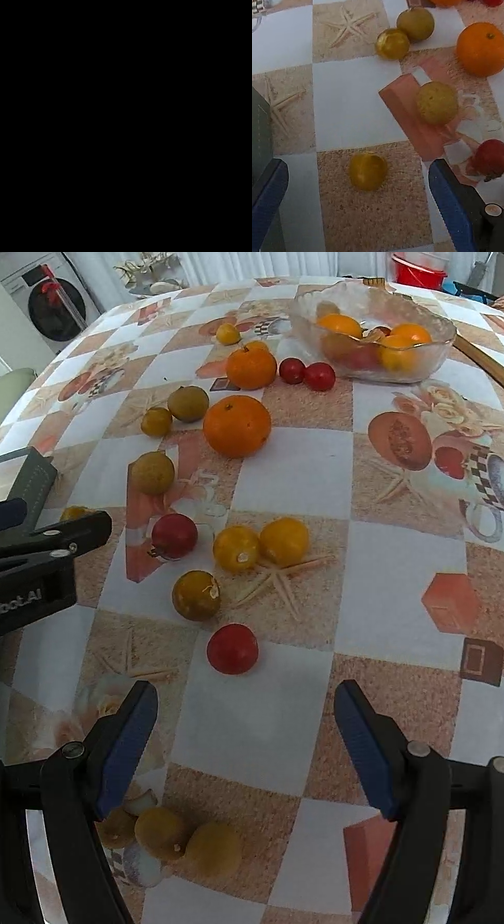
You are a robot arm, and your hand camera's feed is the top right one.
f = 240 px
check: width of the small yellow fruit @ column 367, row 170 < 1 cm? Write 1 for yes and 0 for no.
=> 0
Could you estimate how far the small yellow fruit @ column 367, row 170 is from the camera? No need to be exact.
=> ~12 cm
